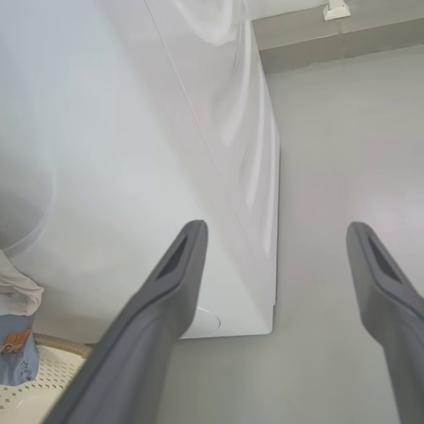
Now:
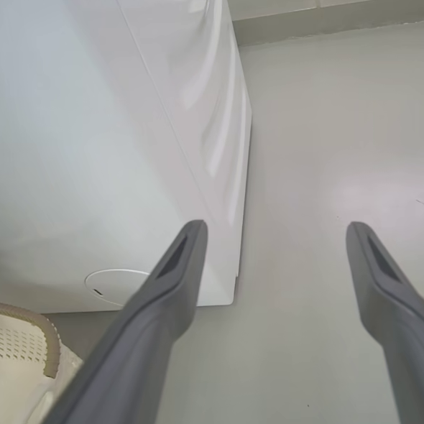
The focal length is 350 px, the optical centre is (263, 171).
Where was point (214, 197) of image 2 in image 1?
[252, 227]
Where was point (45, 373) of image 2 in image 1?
hidden
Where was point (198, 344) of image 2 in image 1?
[239, 375]
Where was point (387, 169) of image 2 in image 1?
[419, 191]
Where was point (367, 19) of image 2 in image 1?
[389, 41]
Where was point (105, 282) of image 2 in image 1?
hidden
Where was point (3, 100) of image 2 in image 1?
[66, 151]
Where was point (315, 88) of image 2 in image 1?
[340, 112]
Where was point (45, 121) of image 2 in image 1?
[102, 168]
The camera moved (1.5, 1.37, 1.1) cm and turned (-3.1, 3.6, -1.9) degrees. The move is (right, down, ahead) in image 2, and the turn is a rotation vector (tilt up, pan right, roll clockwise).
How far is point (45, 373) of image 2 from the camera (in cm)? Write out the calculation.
Same point in image 1: hidden, so can't triangulate
Depth by eye ≈ 29.8 cm
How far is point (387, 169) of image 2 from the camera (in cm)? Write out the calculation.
Same point in image 1: (419, 191)
Lens distortion: small
With the camera's turn undone = (419, 191) rotated by (3.1, -3.6, 1.9) degrees = (393, 176)
Disparity in y = 176 - 169 = 7 px, too small to triangulate
Depth by eye ≈ 58.3 cm
